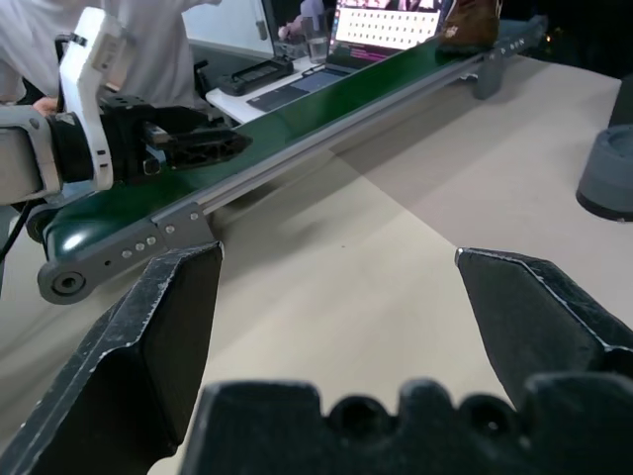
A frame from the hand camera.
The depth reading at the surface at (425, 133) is 0.49 metres.
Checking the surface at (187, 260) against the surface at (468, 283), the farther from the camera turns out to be the surface at (468, 283).
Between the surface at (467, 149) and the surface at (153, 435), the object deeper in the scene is the surface at (467, 149).
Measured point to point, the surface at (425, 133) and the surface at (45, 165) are 0.41 metres apart.
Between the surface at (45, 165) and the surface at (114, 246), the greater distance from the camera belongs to the surface at (114, 246).
